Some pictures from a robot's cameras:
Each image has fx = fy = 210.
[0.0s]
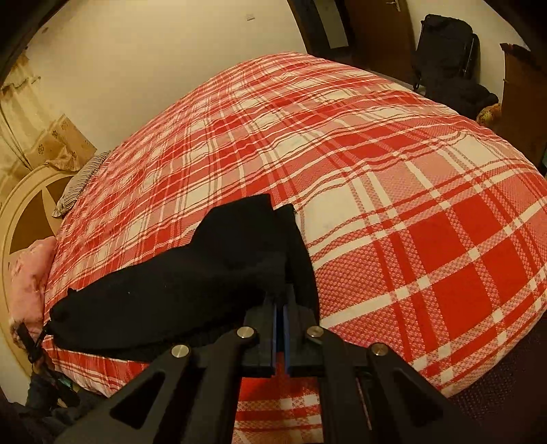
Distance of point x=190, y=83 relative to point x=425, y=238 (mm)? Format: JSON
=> {"result_mm": 2410}
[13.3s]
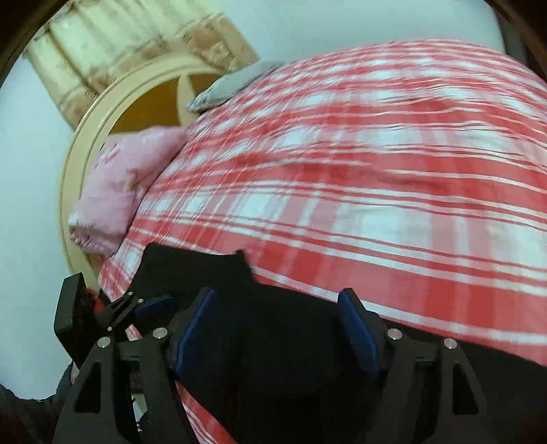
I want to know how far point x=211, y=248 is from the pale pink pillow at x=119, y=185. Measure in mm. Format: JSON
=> {"result_mm": 497}
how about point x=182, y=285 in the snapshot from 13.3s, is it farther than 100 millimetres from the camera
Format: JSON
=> {"result": true}
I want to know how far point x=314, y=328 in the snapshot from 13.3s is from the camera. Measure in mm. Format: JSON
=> {"result_mm": 148}
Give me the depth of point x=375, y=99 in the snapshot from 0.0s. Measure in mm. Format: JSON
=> {"result_mm": 300}
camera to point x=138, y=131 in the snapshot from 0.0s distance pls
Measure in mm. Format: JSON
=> {"result_mm": 1069}
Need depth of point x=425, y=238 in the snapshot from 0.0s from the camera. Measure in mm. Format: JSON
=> {"result_mm": 105}
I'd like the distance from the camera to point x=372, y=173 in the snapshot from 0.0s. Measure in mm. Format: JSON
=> {"result_mm": 162}
